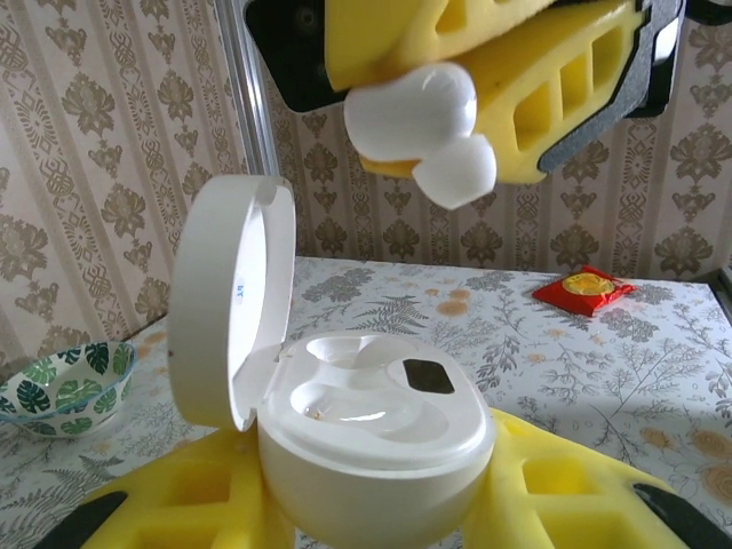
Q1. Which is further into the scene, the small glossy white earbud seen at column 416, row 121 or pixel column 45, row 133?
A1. pixel column 45, row 133

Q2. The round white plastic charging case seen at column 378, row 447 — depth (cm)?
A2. about 5.9 centimeters

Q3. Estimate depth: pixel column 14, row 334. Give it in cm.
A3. about 48.7 centimeters

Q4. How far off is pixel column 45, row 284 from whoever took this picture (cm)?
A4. about 51.2 centimeters

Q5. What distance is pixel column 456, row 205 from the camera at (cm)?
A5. about 7.5 centimeters

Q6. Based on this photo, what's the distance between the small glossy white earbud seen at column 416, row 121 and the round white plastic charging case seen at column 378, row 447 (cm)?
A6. about 4.7 centimeters

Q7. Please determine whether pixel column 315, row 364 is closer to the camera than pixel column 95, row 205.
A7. yes

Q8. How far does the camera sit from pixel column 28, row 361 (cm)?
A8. about 50.0 centimeters

